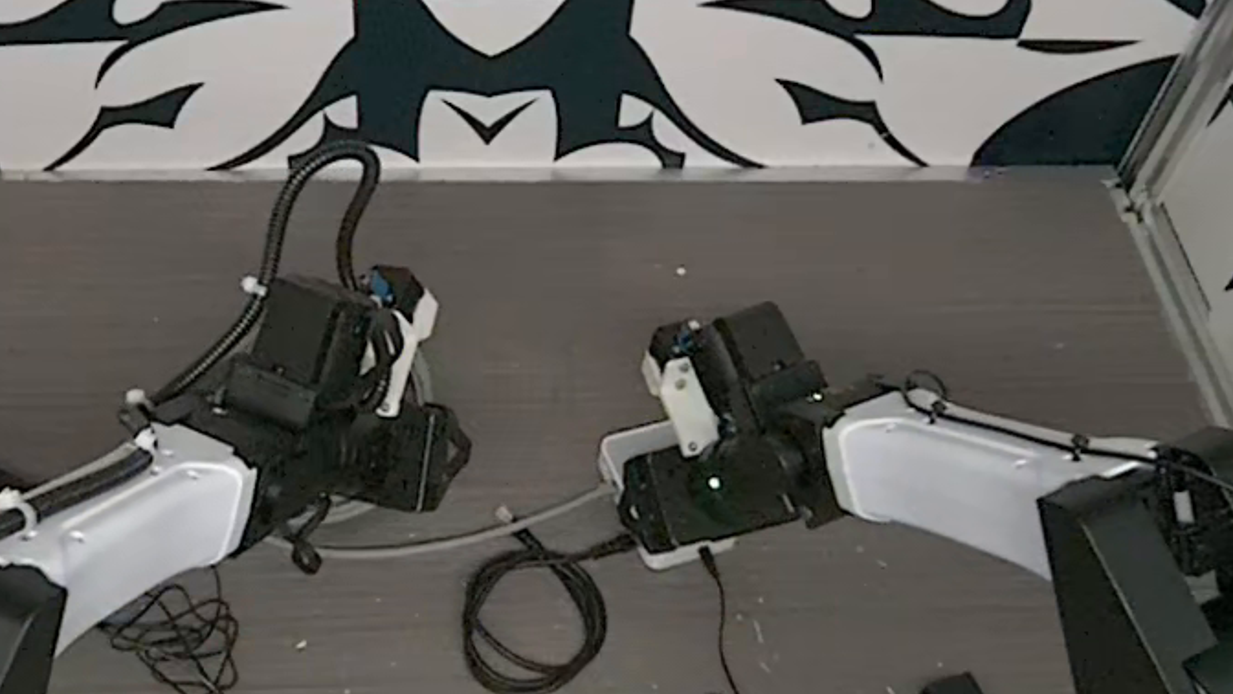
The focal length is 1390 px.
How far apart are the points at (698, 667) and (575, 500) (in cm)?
14.6
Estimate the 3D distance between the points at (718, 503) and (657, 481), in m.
0.046
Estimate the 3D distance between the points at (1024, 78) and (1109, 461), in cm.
72.3
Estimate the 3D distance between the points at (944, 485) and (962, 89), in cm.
67.8
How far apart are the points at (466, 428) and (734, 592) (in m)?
0.238
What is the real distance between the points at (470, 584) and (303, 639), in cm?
12.1
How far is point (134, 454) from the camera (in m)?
0.630
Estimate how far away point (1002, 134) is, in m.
1.267
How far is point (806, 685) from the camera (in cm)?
93.4
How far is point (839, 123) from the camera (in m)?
1.252
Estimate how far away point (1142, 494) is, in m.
0.577
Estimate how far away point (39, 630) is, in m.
0.502
